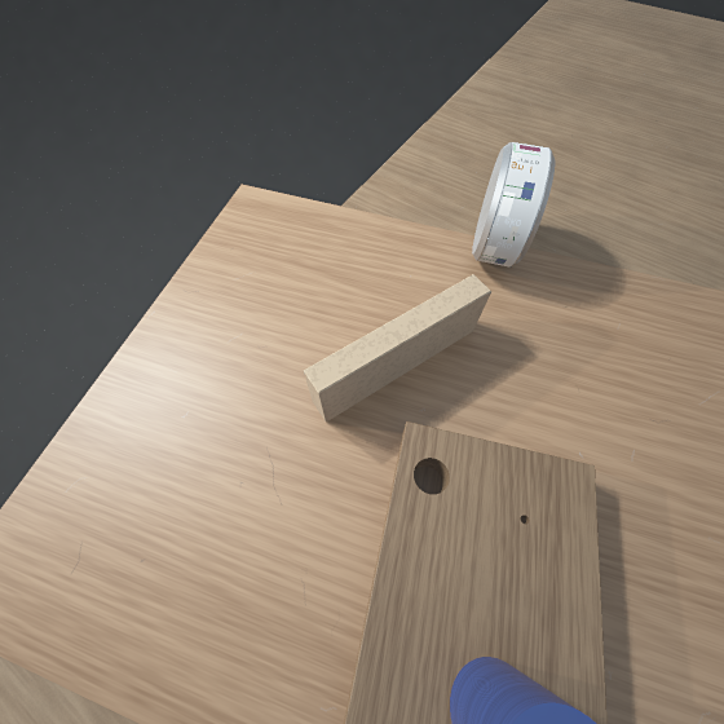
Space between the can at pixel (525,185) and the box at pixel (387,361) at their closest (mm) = 37
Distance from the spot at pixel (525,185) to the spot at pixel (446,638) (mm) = 265
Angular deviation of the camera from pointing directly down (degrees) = 29
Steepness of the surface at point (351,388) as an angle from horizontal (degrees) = 90
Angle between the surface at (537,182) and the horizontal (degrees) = 29
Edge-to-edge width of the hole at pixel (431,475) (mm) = 20
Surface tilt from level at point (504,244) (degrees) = 89
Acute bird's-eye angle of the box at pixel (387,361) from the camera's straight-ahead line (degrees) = 56
